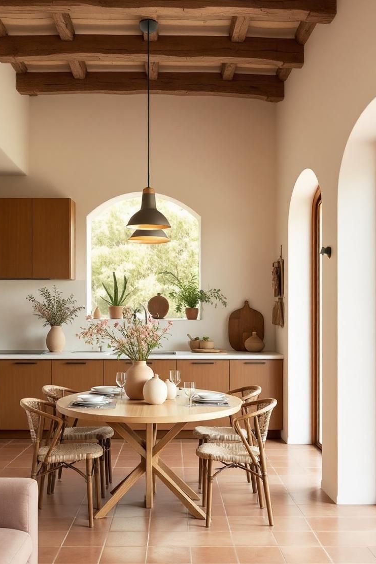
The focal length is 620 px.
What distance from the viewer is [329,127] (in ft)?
15.8

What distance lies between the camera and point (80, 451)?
13.2ft

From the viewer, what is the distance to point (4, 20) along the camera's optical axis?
537 centimetres

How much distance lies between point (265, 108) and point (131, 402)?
428 centimetres

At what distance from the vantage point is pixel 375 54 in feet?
12.6

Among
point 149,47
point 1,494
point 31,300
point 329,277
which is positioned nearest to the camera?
point 1,494

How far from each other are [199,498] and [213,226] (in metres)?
3.50

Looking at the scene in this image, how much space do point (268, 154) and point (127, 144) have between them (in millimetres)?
1616

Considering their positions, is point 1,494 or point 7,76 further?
point 7,76

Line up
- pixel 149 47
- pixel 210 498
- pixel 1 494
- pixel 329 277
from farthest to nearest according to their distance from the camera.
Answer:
pixel 149 47 > pixel 329 277 > pixel 210 498 > pixel 1 494

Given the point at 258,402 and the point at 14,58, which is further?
the point at 14,58

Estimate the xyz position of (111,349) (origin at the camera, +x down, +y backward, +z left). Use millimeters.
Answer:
(753, -6889, 846)

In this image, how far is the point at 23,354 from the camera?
6.59m

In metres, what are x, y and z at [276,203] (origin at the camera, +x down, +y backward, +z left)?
(-0.90, -7.14, -1.01)

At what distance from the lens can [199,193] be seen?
715cm

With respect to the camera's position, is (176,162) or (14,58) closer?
(14,58)

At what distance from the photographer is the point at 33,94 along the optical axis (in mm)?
6755

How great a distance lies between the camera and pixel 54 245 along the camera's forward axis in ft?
21.9

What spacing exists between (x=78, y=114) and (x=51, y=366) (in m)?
2.88

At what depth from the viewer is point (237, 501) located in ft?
14.7

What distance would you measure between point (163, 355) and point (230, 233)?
164 centimetres

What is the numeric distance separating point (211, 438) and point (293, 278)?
2385 millimetres

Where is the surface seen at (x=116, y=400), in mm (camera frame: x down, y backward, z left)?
(835, -4339, 502)
